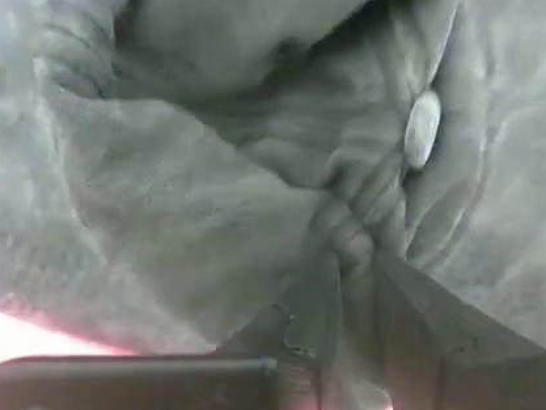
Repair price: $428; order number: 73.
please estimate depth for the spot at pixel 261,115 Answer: about 115 mm
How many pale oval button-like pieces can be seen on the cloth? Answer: There is one.
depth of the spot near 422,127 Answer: about 107 mm
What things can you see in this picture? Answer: Grey fabric, a pale button-like piece, dark gripper jaws
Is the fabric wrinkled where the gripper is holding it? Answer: Yes, it is bunched up into folds.
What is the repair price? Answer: $428
